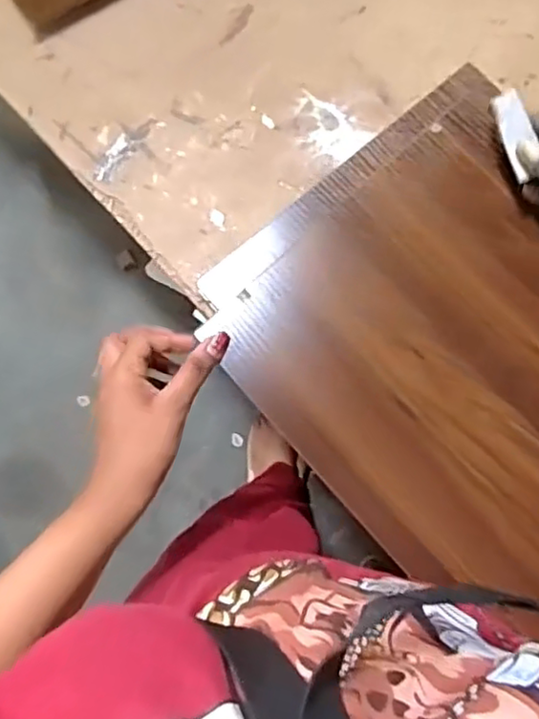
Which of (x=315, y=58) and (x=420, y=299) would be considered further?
(x=315, y=58)

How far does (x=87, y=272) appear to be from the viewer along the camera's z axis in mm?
1453

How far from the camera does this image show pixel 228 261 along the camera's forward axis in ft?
1.70

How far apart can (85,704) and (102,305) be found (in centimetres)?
129.1

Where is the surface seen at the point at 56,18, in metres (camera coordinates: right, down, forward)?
(-0.202, -0.324, 0.589)

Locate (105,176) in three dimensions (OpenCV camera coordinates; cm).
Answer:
(-14.7, -16.6, 57.2)

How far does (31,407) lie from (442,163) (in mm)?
1299

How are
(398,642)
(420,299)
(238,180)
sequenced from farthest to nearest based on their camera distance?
(238,180), (420,299), (398,642)

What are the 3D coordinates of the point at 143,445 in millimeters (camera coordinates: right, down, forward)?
(-88, 59, 474)

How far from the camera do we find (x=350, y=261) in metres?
0.52

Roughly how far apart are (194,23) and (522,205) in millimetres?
360

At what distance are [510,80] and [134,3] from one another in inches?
14.71

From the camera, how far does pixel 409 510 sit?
20.12 inches

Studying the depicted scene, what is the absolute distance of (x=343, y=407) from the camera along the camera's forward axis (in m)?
0.52

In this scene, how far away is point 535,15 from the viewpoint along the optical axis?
22.74 inches

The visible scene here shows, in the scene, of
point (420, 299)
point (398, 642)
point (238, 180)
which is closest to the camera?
point (398, 642)

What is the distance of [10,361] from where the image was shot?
1.53 meters

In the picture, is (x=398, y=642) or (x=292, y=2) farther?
(x=292, y=2)

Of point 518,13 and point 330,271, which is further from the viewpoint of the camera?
point 518,13

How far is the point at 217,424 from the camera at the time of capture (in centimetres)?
141.5

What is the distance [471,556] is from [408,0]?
513 millimetres

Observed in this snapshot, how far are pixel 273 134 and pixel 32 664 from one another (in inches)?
18.17

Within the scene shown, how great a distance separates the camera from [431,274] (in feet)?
1.71
